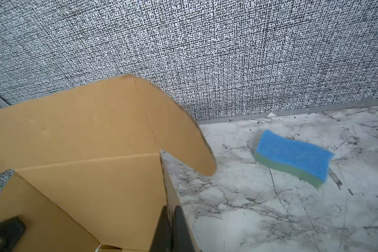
Q: Do you know how wide the blue sponge located at [293, 158] is? I need it in cm. Digits only.
A: 6.1
Q: Report the depth value at the blue sponge located at [293, 158]. I need it in cm. Digits only.
A: 26.9
